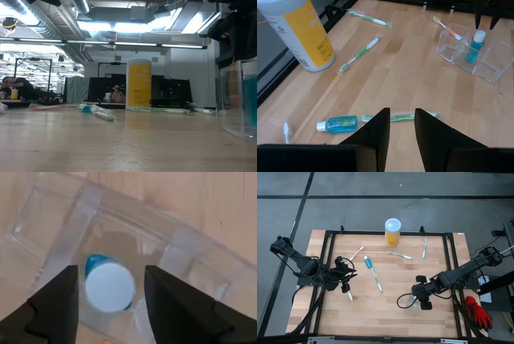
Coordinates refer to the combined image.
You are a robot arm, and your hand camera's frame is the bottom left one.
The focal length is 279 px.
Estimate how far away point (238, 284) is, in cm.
21.0
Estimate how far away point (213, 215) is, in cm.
21.4
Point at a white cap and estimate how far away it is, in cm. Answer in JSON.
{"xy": [110, 286], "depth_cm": 10.0}
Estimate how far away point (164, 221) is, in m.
0.218
